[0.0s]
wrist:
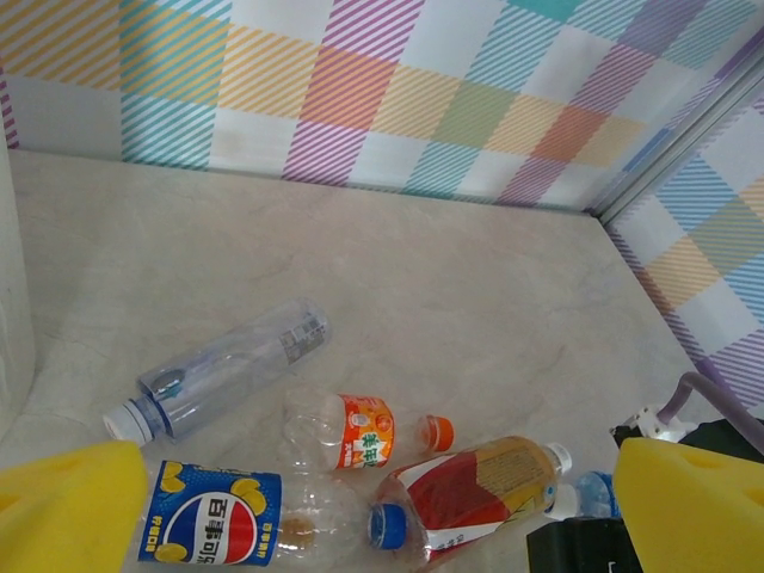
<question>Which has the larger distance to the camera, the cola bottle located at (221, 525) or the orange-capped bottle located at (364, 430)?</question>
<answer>the orange-capped bottle</answer>
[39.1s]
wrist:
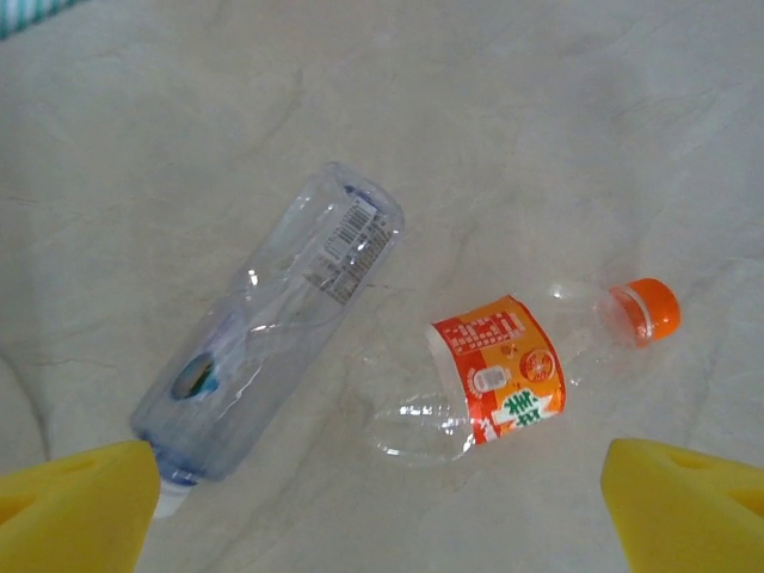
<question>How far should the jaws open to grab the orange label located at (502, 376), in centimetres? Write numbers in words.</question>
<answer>four centimetres</answer>
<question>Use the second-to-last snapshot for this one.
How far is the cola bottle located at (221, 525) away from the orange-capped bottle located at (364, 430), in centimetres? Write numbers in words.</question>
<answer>twelve centimetres</answer>
